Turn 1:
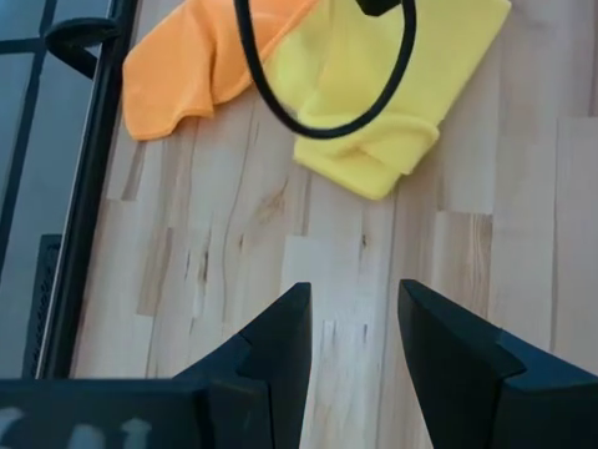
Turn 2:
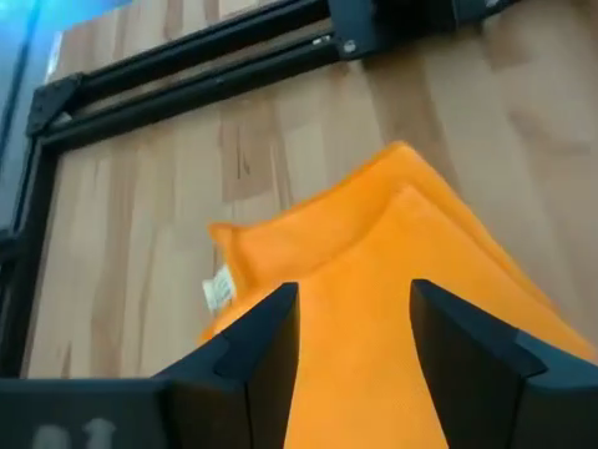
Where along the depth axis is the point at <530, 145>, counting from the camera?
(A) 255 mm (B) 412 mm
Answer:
(A) 255 mm
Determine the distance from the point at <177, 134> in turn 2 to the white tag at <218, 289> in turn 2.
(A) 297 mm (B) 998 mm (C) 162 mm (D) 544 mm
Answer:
(C) 162 mm
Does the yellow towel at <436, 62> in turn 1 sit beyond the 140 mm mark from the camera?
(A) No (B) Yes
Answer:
(B) Yes
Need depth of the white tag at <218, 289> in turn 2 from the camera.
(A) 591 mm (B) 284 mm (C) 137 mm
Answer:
(B) 284 mm
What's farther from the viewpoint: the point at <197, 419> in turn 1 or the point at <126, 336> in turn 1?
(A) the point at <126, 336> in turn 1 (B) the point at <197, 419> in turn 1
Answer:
(A) the point at <126, 336> in turn 1
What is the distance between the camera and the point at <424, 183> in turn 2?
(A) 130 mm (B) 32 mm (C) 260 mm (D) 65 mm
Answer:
(C) 260 mm
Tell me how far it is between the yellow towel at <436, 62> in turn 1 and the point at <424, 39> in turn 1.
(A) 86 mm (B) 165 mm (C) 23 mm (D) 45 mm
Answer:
(C) 23 mm
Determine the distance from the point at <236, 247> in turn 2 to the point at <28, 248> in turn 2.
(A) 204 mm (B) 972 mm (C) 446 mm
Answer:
(A) 204 mm
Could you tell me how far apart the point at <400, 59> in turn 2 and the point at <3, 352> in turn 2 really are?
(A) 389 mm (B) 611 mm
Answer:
(A) 389 mm
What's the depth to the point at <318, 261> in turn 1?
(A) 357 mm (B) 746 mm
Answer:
(A) 357 mm
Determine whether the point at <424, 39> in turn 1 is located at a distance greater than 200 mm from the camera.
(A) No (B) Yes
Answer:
(B) Yes
